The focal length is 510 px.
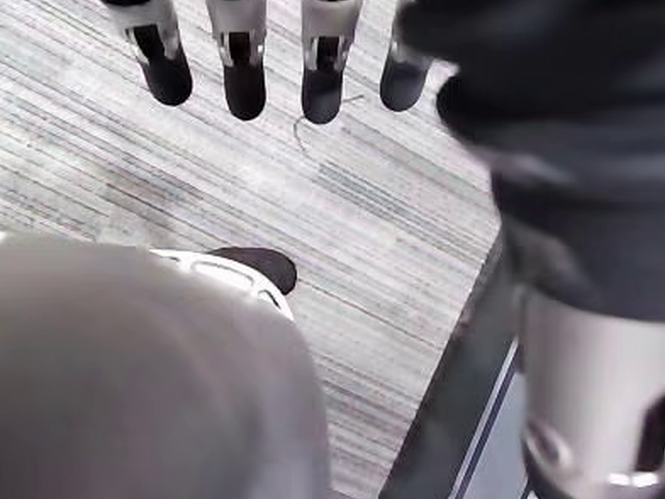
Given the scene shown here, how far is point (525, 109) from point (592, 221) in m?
0.017

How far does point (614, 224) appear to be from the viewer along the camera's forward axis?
6.6 centimetres

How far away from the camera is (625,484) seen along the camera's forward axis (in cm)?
8.9

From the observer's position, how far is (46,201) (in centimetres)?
55.4

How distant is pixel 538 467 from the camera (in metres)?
0.096

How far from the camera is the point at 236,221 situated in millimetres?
614

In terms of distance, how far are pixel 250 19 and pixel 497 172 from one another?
0.100 metres

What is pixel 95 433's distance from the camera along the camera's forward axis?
4.16 inches

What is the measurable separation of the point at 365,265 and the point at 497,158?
0.591 meters

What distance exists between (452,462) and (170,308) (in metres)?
0.494

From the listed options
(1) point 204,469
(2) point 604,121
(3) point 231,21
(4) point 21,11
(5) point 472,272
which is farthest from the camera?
(5) point 472,272

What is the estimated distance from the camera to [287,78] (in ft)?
2.065

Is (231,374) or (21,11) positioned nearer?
(231,374)

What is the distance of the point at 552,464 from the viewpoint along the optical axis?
93 mm

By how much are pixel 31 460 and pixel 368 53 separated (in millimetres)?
644

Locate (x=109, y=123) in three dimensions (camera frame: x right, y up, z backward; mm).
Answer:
(-256, 145, -570)

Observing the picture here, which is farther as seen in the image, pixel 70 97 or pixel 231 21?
pixel 70 97

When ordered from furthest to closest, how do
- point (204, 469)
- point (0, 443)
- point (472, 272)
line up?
point (472, 272) → point (204, 469) → point (0, 443)

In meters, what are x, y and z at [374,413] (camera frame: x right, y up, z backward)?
(0.052, -0.207, -0.664)

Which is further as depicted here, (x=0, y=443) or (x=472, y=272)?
(x=472, y=272)

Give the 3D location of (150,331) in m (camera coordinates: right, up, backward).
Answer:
(-0.049, -0.022, -0.135)

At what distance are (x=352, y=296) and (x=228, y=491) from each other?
0.534 meters

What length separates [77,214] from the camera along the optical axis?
22.17 inches
